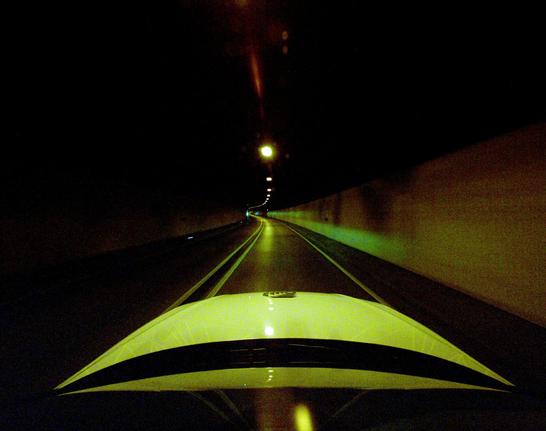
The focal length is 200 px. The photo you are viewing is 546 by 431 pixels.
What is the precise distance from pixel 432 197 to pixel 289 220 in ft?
109

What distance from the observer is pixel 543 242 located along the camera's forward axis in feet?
8.42

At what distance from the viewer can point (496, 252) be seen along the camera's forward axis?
3.13 meters

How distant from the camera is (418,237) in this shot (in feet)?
16.0

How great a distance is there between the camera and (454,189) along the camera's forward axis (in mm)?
3903

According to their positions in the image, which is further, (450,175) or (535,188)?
(450,175)

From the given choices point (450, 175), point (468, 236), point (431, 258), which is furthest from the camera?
point (431, 258)

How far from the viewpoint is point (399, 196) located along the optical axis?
18.5ft

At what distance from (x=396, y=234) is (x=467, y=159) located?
263cm

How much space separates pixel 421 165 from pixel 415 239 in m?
1.74

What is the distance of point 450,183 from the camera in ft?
13.2

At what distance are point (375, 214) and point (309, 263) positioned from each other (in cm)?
285

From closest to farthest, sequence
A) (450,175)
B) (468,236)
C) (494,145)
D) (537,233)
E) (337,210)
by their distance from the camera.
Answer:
(537,233)
(494,145)
(468,236)
(450,175)
(337,210)

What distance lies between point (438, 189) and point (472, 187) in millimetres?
751

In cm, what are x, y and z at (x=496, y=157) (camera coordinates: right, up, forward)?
(338, 87, 315)

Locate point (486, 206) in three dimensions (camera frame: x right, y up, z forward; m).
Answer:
(3.37, 0.13, 3.29)

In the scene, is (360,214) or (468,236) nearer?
(468,236)

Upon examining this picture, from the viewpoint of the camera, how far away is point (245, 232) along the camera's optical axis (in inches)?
714

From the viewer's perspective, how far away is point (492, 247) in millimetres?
3189

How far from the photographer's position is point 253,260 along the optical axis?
6961 mm

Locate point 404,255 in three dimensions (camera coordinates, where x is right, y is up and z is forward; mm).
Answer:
(3376, -1075, 5389)

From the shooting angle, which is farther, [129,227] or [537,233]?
[129,227]

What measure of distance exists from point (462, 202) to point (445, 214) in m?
0.43
